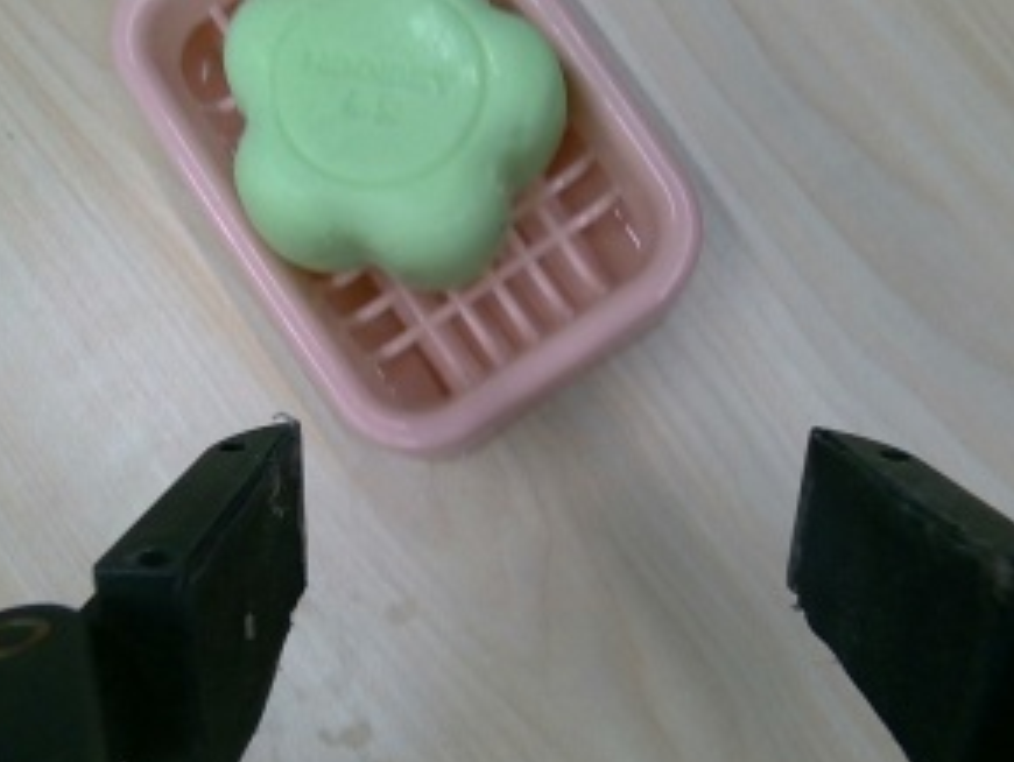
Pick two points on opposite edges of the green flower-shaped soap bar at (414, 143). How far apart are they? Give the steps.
Real size: about 5.7 cm
Endpoints: (243, 143), (554, 143)
Apparent size = 554 - 243 = 311 px
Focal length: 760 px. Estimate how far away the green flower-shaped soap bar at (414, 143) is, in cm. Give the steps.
Distance from the camera = focal length * real size / apparent size = 760 * 5.7 / 311 = 13.9 cm
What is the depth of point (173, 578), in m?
0.06
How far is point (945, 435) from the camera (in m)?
0.17
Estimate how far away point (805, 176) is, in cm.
17.9
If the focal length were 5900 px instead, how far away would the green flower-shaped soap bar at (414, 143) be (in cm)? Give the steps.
Distance from the camera = focal length * real size / apparent size = 5900 * 5.7 / 311 = 108.1 cm
